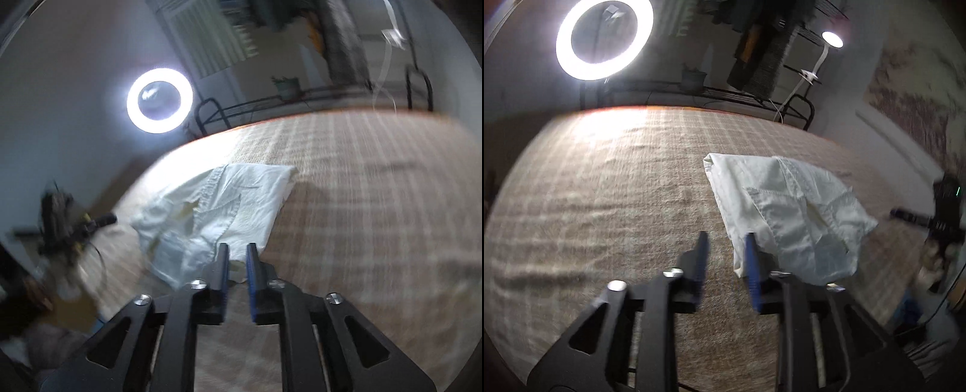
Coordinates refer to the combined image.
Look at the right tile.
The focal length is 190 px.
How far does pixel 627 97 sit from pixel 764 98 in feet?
3.008

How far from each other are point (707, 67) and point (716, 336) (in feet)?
4.936

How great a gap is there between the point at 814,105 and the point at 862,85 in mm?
581

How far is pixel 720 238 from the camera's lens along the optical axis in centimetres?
23.2

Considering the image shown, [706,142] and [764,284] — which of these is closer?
[764,284]

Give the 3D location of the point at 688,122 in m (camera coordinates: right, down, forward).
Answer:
(-0.094, -0.175, 0.436)

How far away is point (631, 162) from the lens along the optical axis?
0.289 meters

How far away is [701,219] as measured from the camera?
0.246 meters

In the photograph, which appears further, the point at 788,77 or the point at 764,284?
the point at 788,77

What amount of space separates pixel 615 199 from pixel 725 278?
0.184 m

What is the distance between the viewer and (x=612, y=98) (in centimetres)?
100.3

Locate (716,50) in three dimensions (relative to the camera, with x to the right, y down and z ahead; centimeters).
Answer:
(-6.4, -104.8, 109.0)

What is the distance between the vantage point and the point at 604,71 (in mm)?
322

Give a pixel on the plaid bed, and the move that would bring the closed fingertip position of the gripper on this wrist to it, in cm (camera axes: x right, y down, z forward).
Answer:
[619,187], offset (-15.8, -4.2, 11.7)

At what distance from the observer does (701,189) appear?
0.283 meters

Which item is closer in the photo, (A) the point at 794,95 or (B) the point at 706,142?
(B) the point at 706,142

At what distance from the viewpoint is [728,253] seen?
0.221 metres

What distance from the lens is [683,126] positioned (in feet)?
1.337
